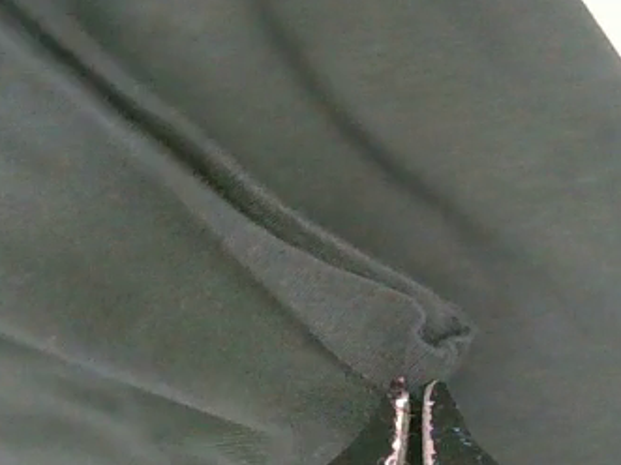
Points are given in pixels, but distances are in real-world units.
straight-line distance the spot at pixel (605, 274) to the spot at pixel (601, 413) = 34 mm
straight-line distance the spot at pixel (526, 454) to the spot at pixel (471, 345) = 31 mm
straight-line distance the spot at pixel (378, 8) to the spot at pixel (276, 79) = 27 mm
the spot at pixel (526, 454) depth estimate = 167 mm
